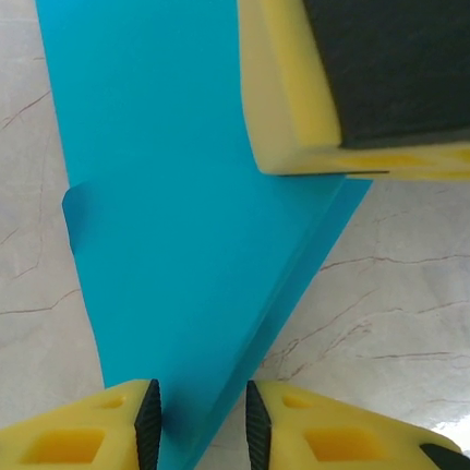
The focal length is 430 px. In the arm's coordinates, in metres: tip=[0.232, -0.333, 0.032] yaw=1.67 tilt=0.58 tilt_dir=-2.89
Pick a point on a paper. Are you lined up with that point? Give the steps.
Paper: pixel (171, 217)
Where the gripper would land: (204, 396)
Gap right in the picture: about -0.008 m
Gap up in the picture: about 0.041 m
Picture right, in the arm's axes = (cos(yaw), sin(yaw)) = (cos(1.67), sin(1.67)) = (-0.099, 0.995)
Picture up, in the arm's axes = (-sin(yaw), cos(yaw)) = (-0.995, -0.099)
Move = gap right * picture right + gap up * picture up = -0.008 * (-0.099, 0.995) + 0.041 * (-0.995, -0.099) = (-0.040, -0.012) m
New position = tip + move = (0.232, -0.333) + (-0.040, -0.012) = (0.192, -0.345) m
Distance to move = sqrt((-0.040)^2 + (-0.012)^2) = 0.042 m
Lined up (within 0.02 m)? 0.042 >= 0.02, so no
